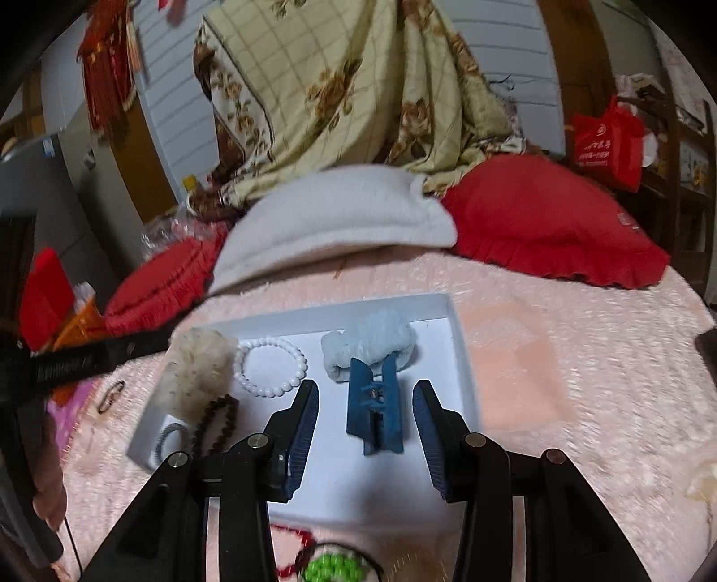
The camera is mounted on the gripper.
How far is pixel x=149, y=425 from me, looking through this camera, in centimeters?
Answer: I'd estimate 23.3 centimeters.
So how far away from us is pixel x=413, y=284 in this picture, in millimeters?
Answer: Close to 333 millimeters.
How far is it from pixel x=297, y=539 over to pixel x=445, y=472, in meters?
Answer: Somewhere around 0.156 meters.
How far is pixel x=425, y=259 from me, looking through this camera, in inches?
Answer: Roughly 13.8 inches.
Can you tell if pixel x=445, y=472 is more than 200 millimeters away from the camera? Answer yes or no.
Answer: No.
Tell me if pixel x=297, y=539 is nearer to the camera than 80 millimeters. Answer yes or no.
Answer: No.
